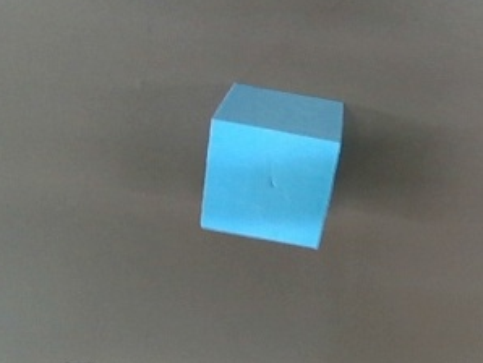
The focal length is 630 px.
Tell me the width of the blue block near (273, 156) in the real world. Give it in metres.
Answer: Approximately 0.062 m.
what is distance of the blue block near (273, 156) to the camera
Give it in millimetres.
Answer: 305 mm from the camera.
